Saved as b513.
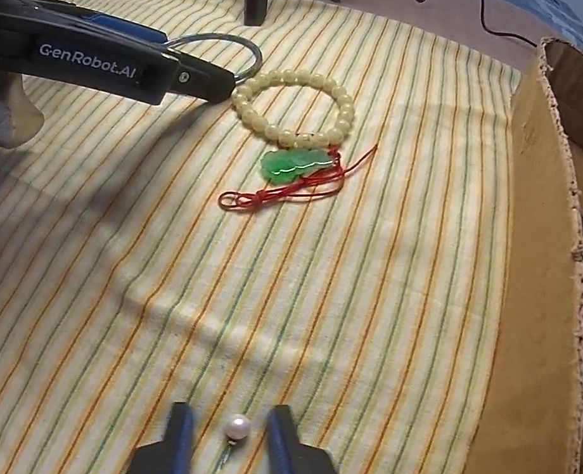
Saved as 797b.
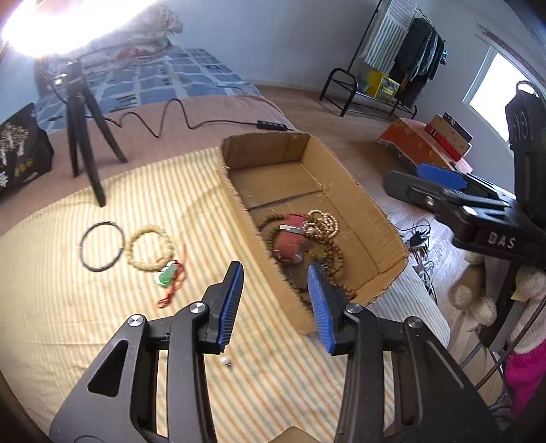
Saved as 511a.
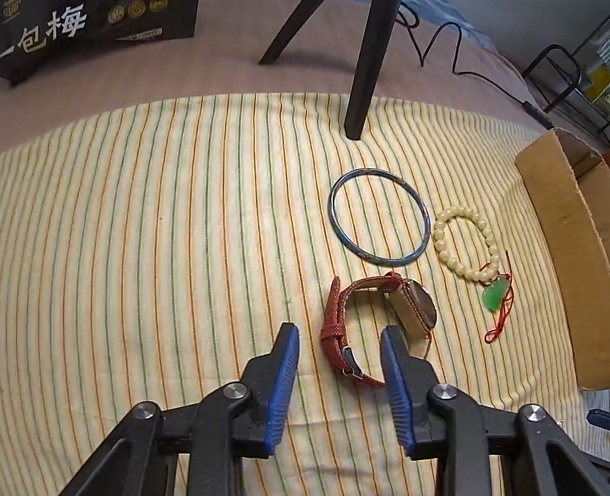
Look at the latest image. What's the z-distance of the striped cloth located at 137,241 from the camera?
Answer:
About 144 millimetres
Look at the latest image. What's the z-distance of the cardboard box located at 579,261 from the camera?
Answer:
About 182 millimetres
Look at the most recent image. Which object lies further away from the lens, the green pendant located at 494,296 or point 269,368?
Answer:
The green pendant located at 494,296
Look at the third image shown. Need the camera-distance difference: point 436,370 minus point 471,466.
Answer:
About 110 millimetres
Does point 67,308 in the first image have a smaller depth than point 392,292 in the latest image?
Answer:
Yep
